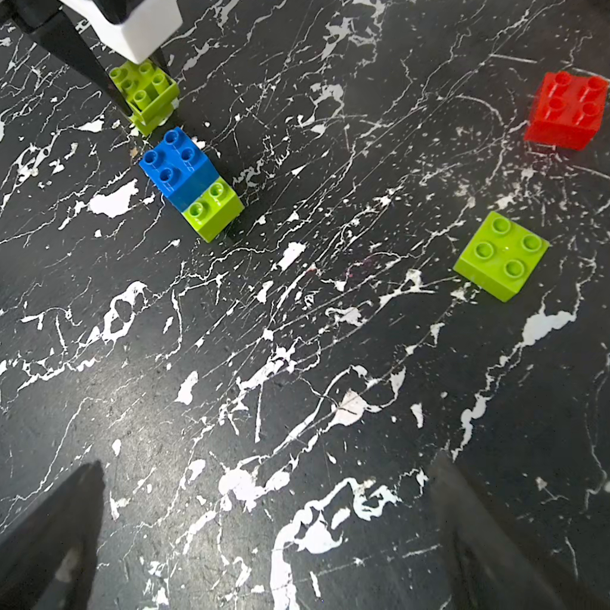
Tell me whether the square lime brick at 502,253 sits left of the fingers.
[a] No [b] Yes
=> a
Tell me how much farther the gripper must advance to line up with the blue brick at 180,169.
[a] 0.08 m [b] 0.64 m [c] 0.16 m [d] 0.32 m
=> c
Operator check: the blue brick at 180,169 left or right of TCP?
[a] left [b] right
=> a
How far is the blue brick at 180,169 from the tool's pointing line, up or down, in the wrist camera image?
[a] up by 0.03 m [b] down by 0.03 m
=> a
